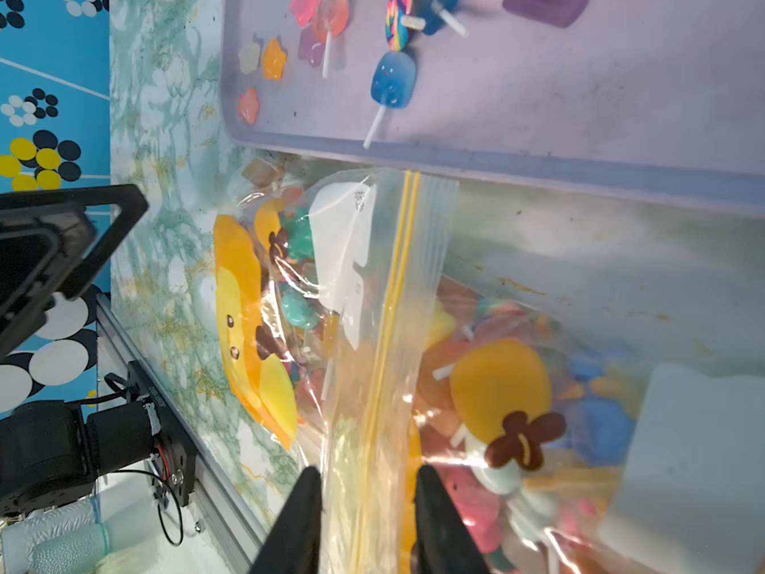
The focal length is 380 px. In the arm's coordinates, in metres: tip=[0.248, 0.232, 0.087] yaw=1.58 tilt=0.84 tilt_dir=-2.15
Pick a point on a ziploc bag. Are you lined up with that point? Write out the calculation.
Ziploc bag: pixel (315, 253)
Going straight down, the gripper lands at: (430, 440)
Gap right in the image ≈ -0.063 m
Gap up in the image ≈ 0.056 m
Image right, in the arm's axes = (cos(yaw), sin(yaw)) = (cos(1.58), sin(1.58)) = (-0.009, 1.000)
Image up, in the arm's axes = (-sin(yaw), cos(yaw)) = (-1.000, -0.009)
Move = gap right × image right + gap up × image up = -0.063 × (-0.009, 1.000) + 0.056 × (-1.000, -0.009) = (-0.055, -0.064) m
Target = tip + move = (0.248, 0.232) + (-0.055, -0.064) = (0.193, 0.168) m
Length of the move = √((-0.055)² + (-0.064)²) = 0.084 m
Lined up (within 0.02 m)? 0.084 ≥ 0.02, so no
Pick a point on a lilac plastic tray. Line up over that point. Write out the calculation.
Lilac plastic tray: pixel (704, 92)
Going straight down, the gripper lands at: (430, 440)
Gap right in the image ≈ 0.061 m
Gap up in the image ≈ 0.096 m
Image right, in the arm's axes = (cos(yaw), sin(yaw)) = (cos(1.58), sin(1.58)) = (-0.009, 1.000)
Image up, in the arm's axes = (-sin(yaw), cos(yaw)) = (-1.000, -0.009)
Move = gap right × image right + gap up × image up = 0.061 × (-0.009, 1.000) + 0.096 × (-1.000, -0.009) = (-0.097, 0.060) m
Target = tip + move = (0.248, 0.232) + (-0.097, 0.060) = (0.151, 0.292) m
Length of the move = √((-0.097)² + 0.060²) = 0.114 m
Lined up already (within 0.02 m)? 0.114 ≥ 0.02, so no
